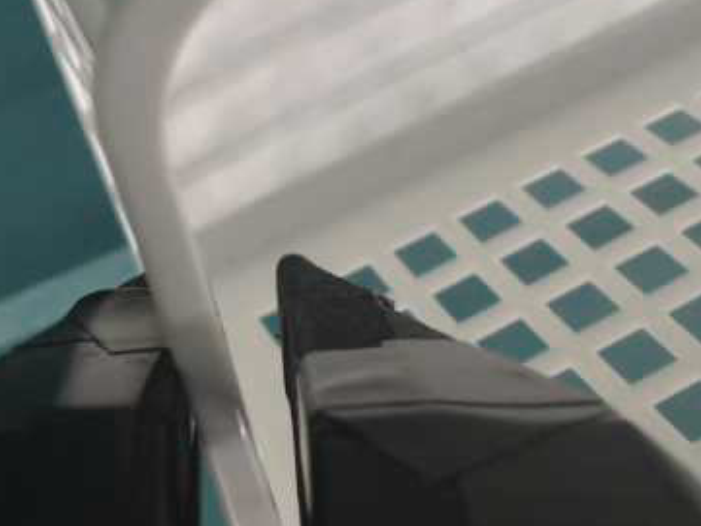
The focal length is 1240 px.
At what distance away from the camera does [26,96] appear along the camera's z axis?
11.98 inches

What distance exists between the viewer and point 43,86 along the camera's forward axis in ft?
1.002

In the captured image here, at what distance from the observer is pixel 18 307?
0.324 m

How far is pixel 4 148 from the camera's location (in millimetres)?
307
